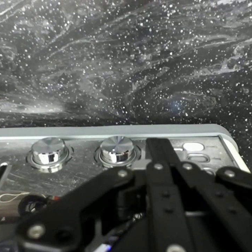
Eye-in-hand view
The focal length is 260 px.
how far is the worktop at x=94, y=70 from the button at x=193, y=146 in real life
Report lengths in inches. My estimate is 4.3in.
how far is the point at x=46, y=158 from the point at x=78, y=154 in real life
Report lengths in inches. My estimate is 1.1in.
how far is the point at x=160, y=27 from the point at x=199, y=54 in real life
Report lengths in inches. My estimate is 1.6in.
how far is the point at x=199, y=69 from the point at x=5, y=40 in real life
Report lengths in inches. My estimate is 6.8in.
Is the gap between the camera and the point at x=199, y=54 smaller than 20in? Yes
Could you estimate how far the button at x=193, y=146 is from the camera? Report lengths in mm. Somewhere near 218mm.
